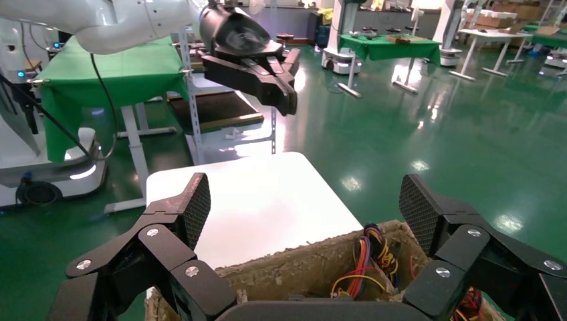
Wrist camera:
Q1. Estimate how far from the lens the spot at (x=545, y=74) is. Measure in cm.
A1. 437.1 centimetres.

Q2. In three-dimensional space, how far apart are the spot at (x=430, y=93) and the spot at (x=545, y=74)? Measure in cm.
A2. 240.4 centimetres.

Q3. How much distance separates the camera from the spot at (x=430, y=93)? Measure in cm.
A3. 349.8 centimetres.

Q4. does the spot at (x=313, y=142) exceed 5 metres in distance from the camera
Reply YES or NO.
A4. NO.

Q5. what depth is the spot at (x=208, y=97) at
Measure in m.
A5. 2.013 metres.

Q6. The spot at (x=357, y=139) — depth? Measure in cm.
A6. 251.5 centimetres.

